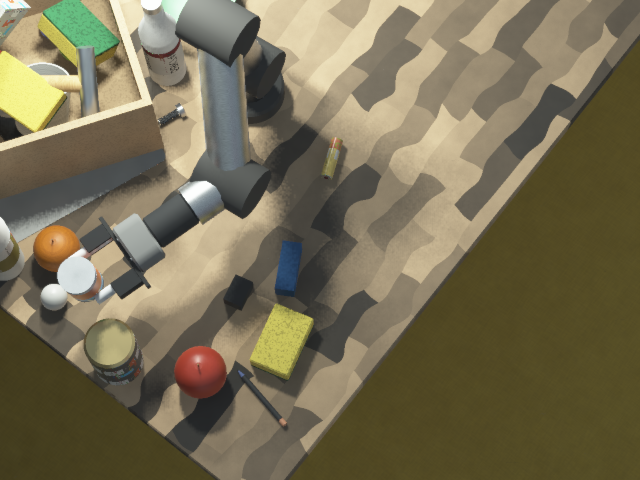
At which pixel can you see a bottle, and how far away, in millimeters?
(161, 44), 2381 millimeters

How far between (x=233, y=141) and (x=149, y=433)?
1.070m

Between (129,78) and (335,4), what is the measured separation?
35.1cm

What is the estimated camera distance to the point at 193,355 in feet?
7.552

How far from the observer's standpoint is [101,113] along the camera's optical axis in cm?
231.6

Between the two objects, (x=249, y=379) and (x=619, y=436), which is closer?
(x=249, y=379)

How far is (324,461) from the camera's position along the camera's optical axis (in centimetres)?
311.6

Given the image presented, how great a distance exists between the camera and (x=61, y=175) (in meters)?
2.448

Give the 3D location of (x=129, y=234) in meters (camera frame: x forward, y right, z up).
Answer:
(2.246, -0.269, 0.008)

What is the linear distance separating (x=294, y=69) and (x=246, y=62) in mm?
235

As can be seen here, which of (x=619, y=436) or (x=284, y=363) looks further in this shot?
(x=619, y=436)

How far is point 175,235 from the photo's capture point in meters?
2.258

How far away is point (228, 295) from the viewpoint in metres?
2.376

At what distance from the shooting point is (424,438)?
10.263ft

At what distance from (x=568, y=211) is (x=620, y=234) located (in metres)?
0.116

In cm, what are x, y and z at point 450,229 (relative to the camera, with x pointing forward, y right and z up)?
(243.1, 19.9, 1.6)

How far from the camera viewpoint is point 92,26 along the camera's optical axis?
2.444 meters

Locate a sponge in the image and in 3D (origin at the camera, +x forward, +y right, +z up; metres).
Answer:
(27, 94), at (2.349, -0.432, 0.215)
